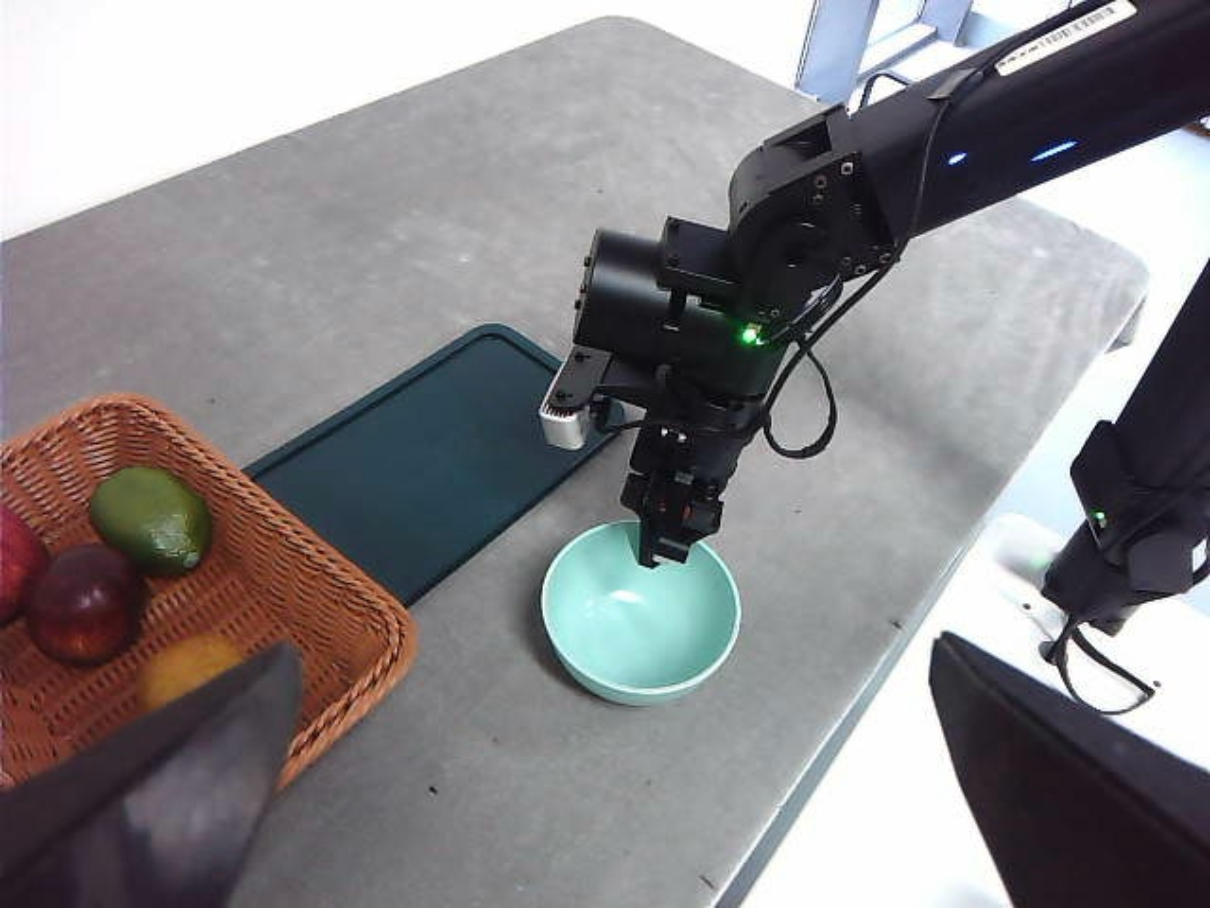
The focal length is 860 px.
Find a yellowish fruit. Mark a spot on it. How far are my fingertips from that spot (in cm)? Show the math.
Where the fingertips would meet: pixel (626, 661), depth: about 12.3 cm
Yellowish fruit: pixel (152, 521), depth: about 50.7 cm
Forward = object depth - fingertip depth = 50.7 - 12.3 = 38.4 cm
Right of the fingertips: about -27.5 cm
Down from the fingertips: about 0.9 cm
Total distance = sqrt(forward^2 + right^2 + down^2) = sqrt(38.4^2 + (-27.5)^2 + 0.9^2) = 47.2 cm
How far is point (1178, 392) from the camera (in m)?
0.499
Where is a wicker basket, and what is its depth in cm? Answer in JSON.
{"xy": [324, 589], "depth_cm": 50.3}
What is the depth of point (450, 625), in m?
0.552
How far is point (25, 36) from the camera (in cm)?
67.1
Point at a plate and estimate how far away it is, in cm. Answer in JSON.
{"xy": [437, 456], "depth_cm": 64.2}
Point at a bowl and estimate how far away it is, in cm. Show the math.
Pixel: (641, 613)
Opposite edges: (541, 586), (734, 646)
Span in the image = sqrt((734 - 541)^2 + (646 - 586)^2) = 202 px
Real span: about 12.1 cm
Depth = focal length * real span / span in the image = 860 * 12.1 / 202 = 51.5 cm
